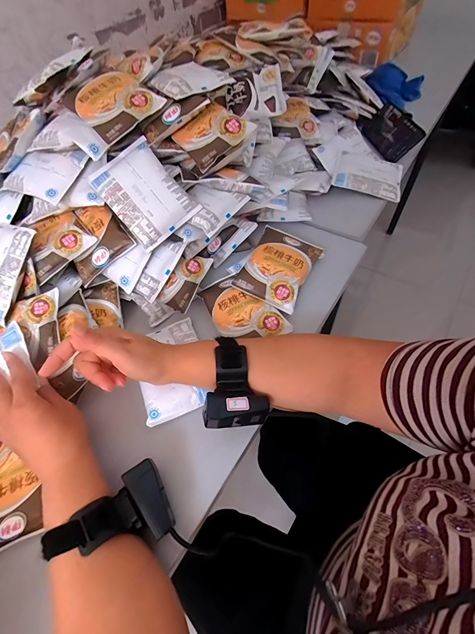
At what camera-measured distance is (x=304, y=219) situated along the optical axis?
564mm

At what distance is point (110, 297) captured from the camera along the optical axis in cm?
45.5

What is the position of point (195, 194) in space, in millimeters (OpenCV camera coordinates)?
(-62, -180, 452)

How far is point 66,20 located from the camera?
70.9 cm

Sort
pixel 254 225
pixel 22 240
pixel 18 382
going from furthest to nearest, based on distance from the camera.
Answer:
pixel 254 225
pixel 22 240
pixel 18 382

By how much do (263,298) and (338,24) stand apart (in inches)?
40.19

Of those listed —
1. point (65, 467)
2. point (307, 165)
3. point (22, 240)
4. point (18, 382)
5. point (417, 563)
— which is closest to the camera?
point (417, 563)

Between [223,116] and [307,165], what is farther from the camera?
[307,165]

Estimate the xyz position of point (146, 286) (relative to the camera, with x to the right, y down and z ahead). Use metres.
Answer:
(-0.129, -0.044, 0.434)

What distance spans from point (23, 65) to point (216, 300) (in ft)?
2.391

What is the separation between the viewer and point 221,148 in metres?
0.429

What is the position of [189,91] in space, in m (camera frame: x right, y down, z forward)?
(-0.064, -0.302, 0.412)

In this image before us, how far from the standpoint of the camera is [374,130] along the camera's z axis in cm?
72.7

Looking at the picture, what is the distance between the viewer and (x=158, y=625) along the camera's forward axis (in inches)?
9.65

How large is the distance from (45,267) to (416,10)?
134.4 centimetres

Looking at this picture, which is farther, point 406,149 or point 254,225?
point 406,149

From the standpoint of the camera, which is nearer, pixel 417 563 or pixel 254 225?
pixel 417 563

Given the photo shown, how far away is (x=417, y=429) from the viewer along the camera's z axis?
0.935 feet

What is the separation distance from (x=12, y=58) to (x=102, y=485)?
2.893 ft

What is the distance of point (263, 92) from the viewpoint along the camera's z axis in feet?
1.670

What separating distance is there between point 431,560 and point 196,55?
75.3cm

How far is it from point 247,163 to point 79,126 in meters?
0.252

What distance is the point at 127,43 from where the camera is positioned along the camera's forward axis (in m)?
0.848
